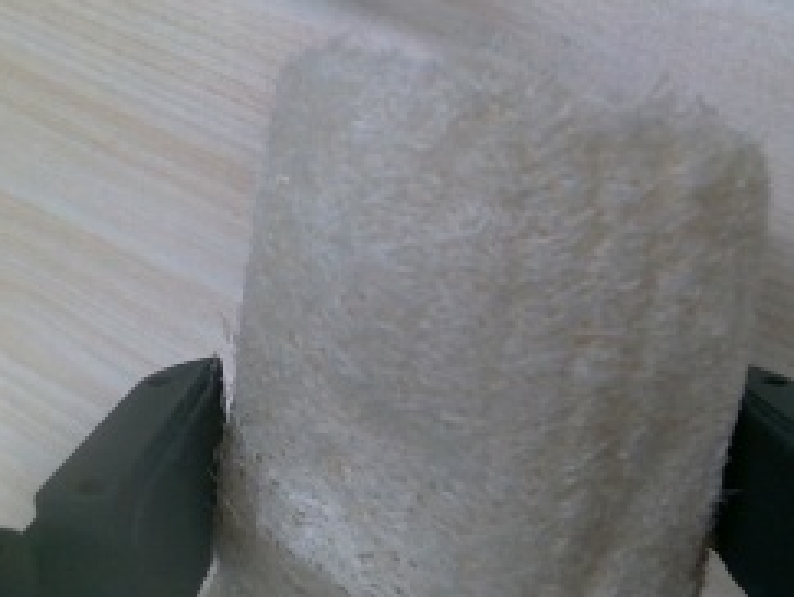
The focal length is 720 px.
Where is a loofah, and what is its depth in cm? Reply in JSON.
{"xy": [506, 260], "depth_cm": 6.4}
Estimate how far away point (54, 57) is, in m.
0.155
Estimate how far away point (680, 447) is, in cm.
7.3
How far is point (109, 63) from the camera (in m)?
0.151
